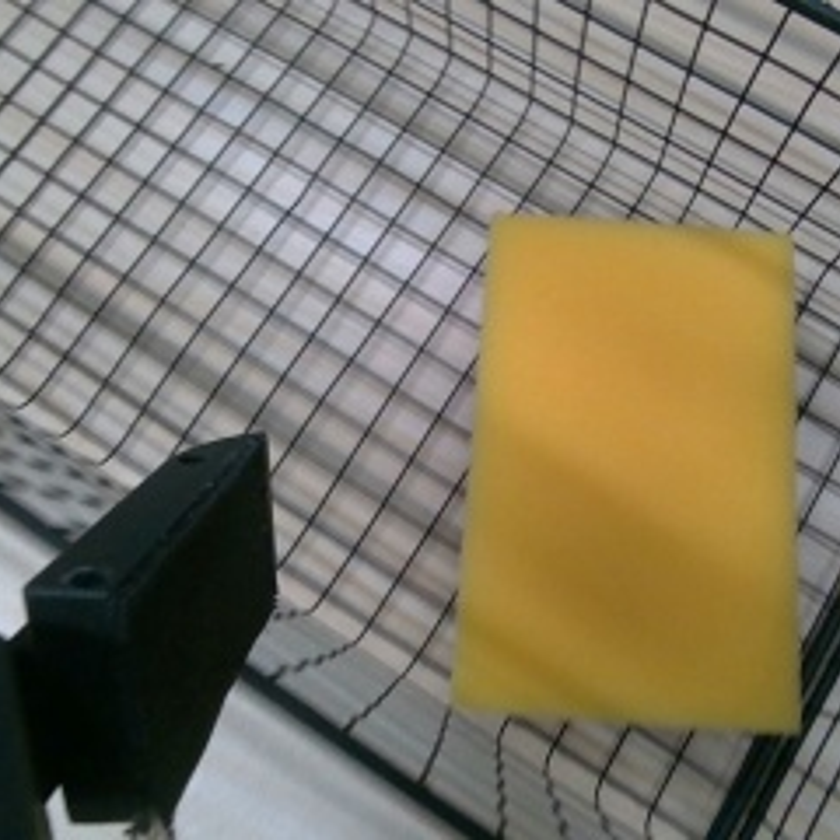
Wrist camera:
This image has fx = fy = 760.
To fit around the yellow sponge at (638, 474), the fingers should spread 0.064m.
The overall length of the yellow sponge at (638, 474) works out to 0.102m.
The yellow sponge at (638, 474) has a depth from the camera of 0.153m.
